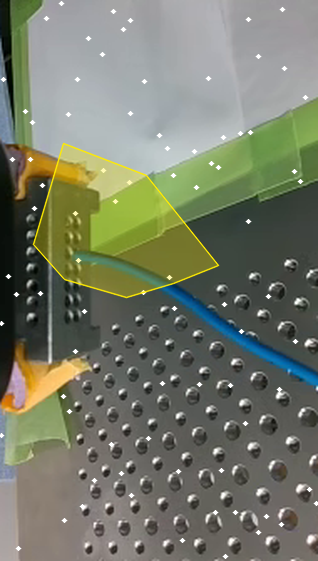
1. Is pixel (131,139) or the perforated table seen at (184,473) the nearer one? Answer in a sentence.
Of the two, pixel (131,139) and the perforated table seen at (184,473), the one nearest the camera is the perforated table seen at (184,473).
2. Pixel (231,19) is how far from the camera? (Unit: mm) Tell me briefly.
Measured from the camera, pixel (231,19) is 316 millimetres away.
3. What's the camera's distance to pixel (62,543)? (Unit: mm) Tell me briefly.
The camera sees pixel (62,543) at a depth of 320 millimetres.
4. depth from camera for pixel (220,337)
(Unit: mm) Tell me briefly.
The picture puts pixel (220,337) at a depth of 272 millimetres.
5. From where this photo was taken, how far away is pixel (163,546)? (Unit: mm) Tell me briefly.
Measured from the camera, pixel (163,546) is 272 millimetres away.
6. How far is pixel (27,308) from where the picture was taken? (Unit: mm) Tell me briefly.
Pixel (27,308) has a depth from the camera of 106 millimetres.
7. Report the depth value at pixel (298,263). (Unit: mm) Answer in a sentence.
Relative to the camera, pixel (298,263) sits at a depth of 250 millimetres.
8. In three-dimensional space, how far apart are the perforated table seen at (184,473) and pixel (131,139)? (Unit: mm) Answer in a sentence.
The real-world distance between the perforated table seen at (184,473) and pixel (131,139) is approximately 216 millimetres.
